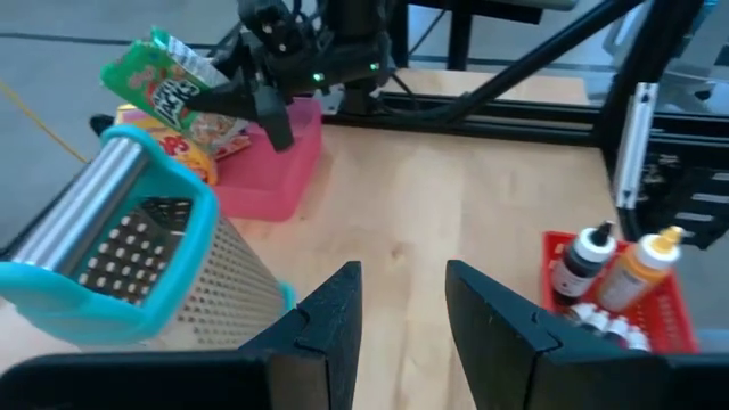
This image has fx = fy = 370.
Right now, the green cereal box seen at <161, 73> is 13.3in from the gripper tips.
The side of the gripper that the red box seen at <656, 313> is on is the right.
Depth-wise, along the approach, the red box seen at <656, 313> lies in front of the fingers by 7.4in.
